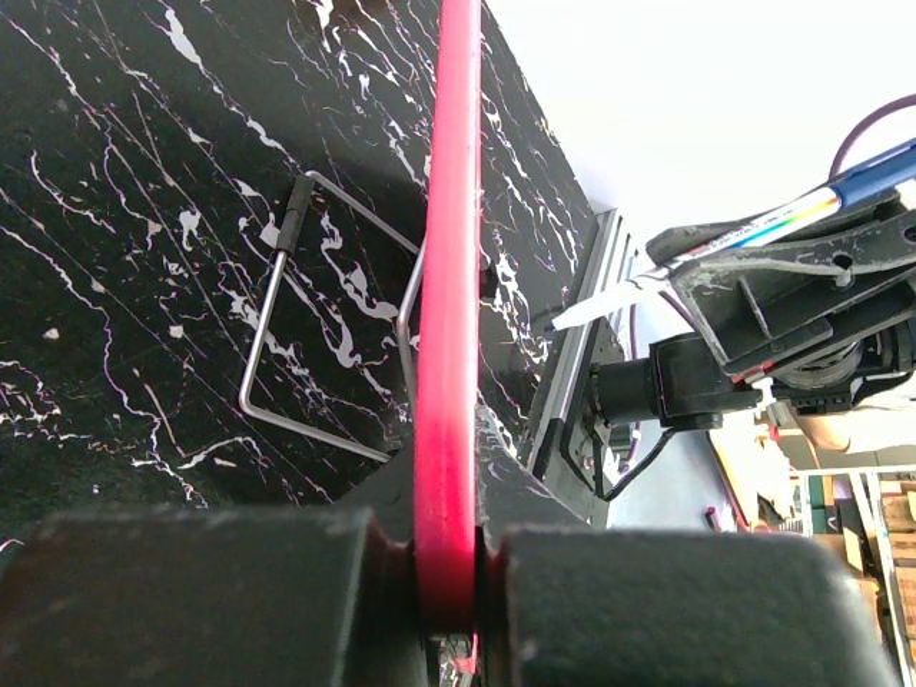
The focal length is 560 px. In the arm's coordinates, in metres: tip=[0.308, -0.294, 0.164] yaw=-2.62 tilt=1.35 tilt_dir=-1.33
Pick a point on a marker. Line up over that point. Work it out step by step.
Marker: pixel (892, 168)
Spot straight below the gripper: (176, 468)
Gap right in the image: about 0.130 m
Gap up in the image: about 0.108 m
Image right, in the arm's axes = (cos(yaw), sin(yaw)) = (cos(-2.62), sin(-2.62)) = (-0.867, -0.498)
Image up, in the arm's axes = (-sin(yaw), cos(yaw)) = (0.498, -0.867)
Move = gap right * image right + gap up * image up = 0.130 * (-0.867, -0.498) + 0.108 * (0.498, -0.867) = (-0.059, -0.158) m
New position = tip + move = (0.308, -0.294) + (-0.059, -0.158) = (0.249, -0.452) m
Length of the move = sqrt((-0.059)^2 + (-0.158)^2) = 0.169 m
Already lined up (within 0.02 m)? 0.169 >= 0.02, so no
